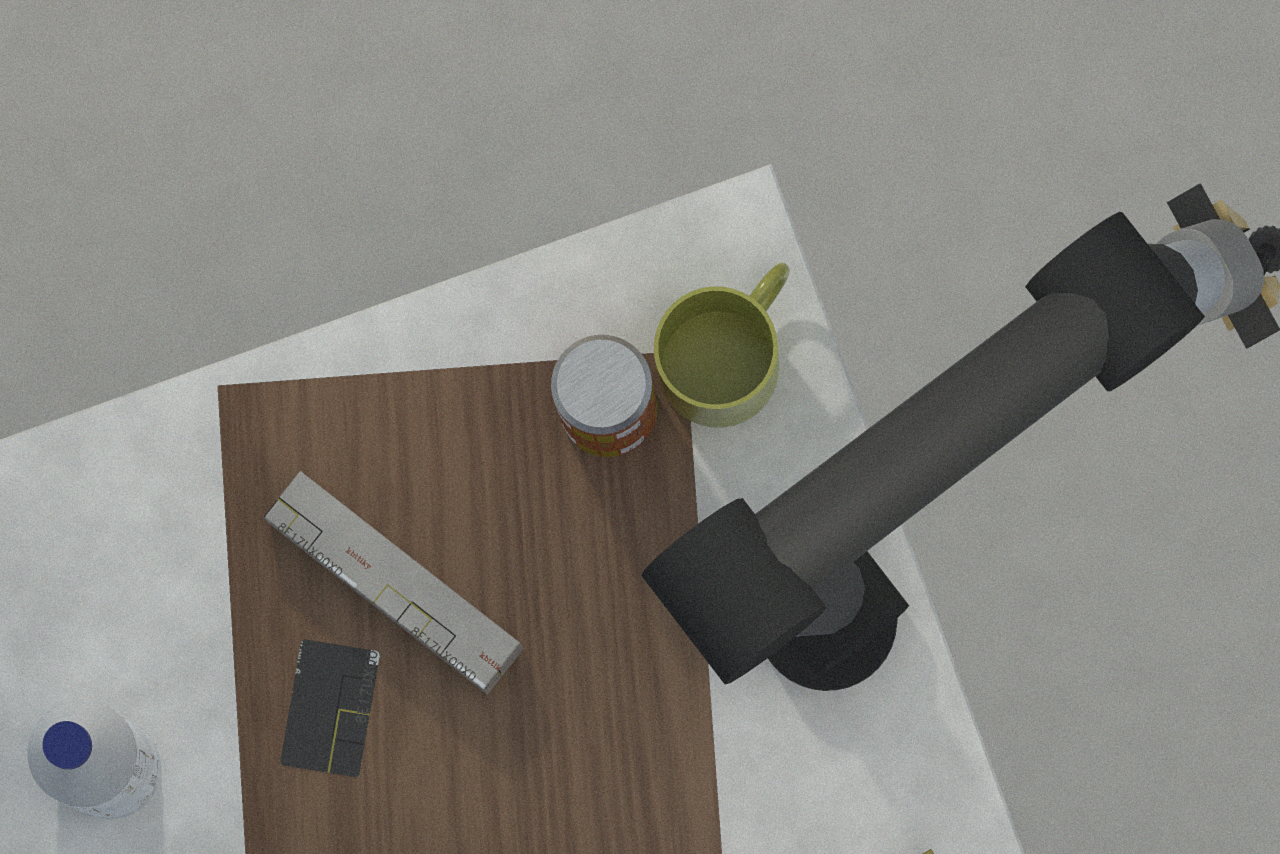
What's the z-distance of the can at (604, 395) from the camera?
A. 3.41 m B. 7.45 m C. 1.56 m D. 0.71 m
A
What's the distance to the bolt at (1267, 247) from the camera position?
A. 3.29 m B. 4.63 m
A
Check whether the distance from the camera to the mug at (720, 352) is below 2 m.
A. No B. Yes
A
